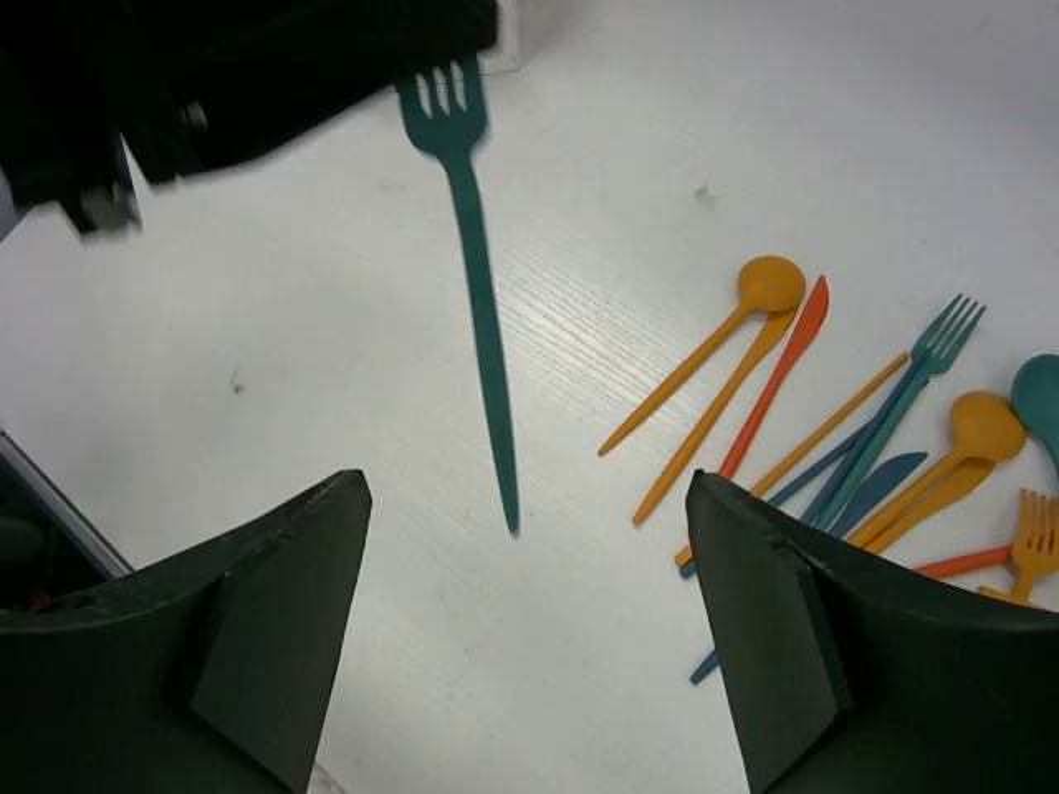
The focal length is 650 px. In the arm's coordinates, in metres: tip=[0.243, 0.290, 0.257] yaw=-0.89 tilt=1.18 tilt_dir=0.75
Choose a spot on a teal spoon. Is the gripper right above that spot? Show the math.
Teal spoon: pixel (1035, 389)
Spot straight below the gripper: (602, 562)
Gap right in the image ≈ 0.245 m
Gap up in the image ≈ 0.088 m
Image right, in the arm's axes = (cos(yaw), sin(yaw)) = (cos(-0.89), sin(-0.89)) = (0.629, -0.777)
Image up, in the arm's axes = (-sin(yaw), cos(yaw)) = (0.777, 0.629)
Move = gap right × image right + gap up × image up = 0.245 × (0.629, -0.777) + 0.088 × (0.777, 0.629) = (0.222, -0.135) m
New position = tip + move = (0.243, 0.290) + (0.222, -0.135) = (0.465, 0.155) m
Distance to move = √(0.222² + (-0.135)²) = 0.260 m
Lined up (within 0.02 m)? 0.260 ≥ 0.02, so no
